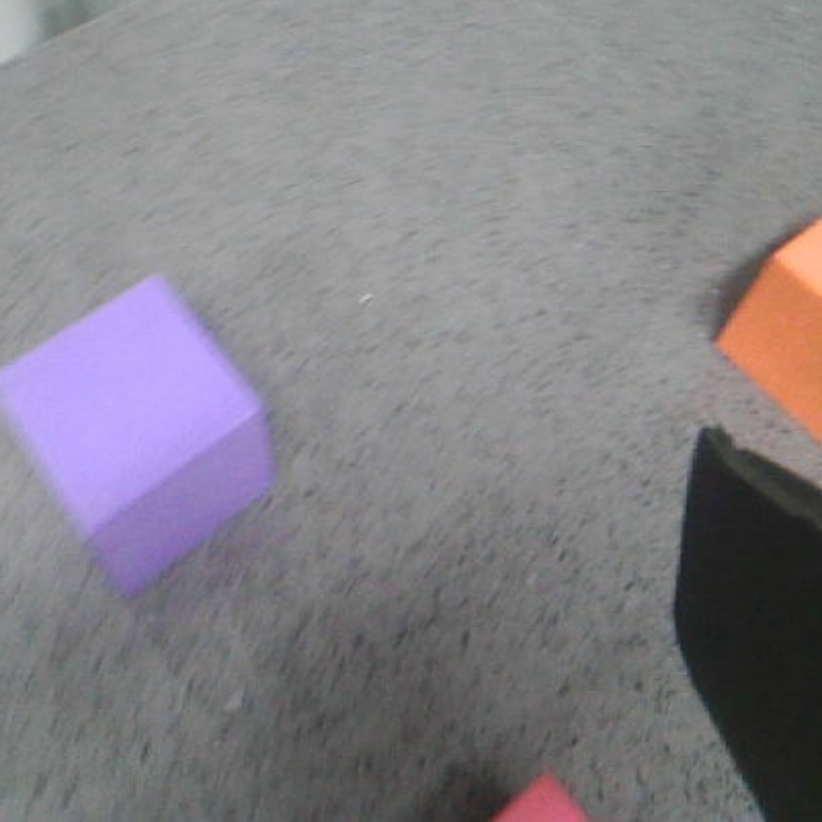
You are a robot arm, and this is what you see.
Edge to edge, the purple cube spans 2.5 inches.
